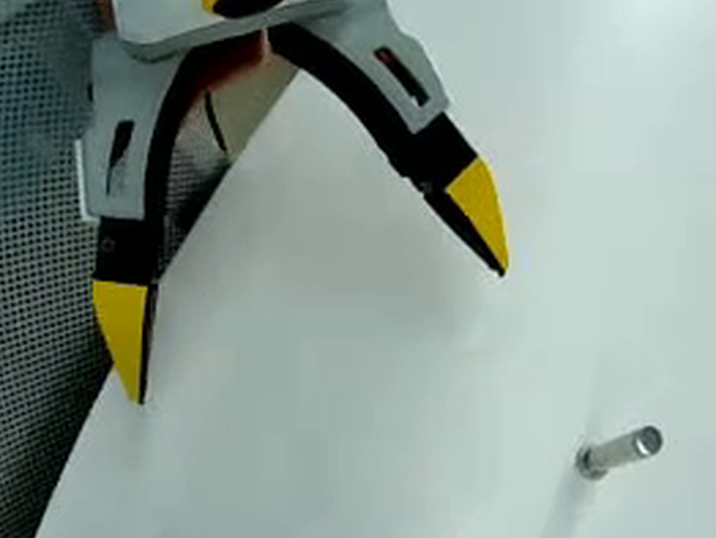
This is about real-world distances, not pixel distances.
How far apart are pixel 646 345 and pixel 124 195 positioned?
24.3 centimetres

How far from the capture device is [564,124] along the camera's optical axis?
31.9 centimetres

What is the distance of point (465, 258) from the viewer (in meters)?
0.282

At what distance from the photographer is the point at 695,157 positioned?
0.312m

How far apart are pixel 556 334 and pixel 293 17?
18.4cm

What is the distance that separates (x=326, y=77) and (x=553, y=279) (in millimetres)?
149

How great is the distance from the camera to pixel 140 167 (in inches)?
7.28

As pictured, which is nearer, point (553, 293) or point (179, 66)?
point (179, 66)

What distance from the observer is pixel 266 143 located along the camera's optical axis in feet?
1.023

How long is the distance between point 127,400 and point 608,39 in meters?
0.372

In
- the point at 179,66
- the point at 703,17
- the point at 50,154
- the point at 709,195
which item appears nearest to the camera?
the point at 179,66

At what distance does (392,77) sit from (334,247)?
0.103 m

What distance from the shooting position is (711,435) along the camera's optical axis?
23.9cm

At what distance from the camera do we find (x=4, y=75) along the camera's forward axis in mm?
216

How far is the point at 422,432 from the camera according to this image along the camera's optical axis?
0.245 metres

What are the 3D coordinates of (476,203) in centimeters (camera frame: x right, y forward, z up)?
(4.5, 21.9, 2.5)

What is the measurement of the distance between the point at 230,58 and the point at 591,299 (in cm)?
20.0

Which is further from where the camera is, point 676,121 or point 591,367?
point 676,121

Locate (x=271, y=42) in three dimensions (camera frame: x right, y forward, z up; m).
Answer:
(-0.033, 0.203, 0.084)

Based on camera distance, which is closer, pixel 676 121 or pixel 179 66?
pixel 179 66

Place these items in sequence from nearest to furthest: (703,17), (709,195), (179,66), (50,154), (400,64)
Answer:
(179,66), (400,64), (50,154), (709,195), (703,17)

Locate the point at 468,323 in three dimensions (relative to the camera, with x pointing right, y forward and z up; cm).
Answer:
(5.2, 26.7, -2.6)

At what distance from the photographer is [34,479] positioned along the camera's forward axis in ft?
0.884
